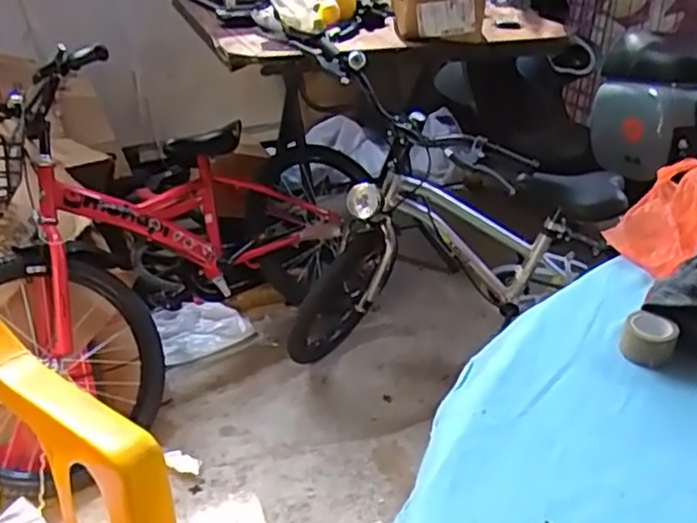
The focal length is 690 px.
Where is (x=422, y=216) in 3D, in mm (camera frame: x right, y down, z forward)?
(172, -103, 1582)

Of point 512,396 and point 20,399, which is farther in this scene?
point 20,399

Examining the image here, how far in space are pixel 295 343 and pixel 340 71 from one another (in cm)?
66.5

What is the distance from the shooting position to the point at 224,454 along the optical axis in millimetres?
1567

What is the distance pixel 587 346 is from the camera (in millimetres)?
523

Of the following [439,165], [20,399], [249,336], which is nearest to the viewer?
[20,399]

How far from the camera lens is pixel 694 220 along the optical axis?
64.3 centimetres

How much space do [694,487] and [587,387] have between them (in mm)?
97

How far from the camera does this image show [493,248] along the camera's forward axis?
167.0 centimetres

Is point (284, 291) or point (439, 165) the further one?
point (439, 165)

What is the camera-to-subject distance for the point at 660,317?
507 mm

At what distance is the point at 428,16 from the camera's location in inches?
64.47

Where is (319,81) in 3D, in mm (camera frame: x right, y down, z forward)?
(-103, -656, 2499)

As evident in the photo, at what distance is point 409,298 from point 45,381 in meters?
1.420

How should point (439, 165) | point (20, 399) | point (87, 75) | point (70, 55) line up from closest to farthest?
point (20, 399) → point (70, 55) → point (87, 75) → point (439, 165)

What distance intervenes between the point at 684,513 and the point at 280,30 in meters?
1.481

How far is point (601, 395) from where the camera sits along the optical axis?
0.476 m

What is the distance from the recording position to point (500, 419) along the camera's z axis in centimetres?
46.3

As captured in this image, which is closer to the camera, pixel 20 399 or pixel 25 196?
pixel 20 399

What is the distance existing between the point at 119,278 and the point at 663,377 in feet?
4.694

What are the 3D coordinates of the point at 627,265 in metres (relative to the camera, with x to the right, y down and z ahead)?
(0.259, 0.003, 0.631)

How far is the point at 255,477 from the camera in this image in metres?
1.517

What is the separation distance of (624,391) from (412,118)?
1.010 metres
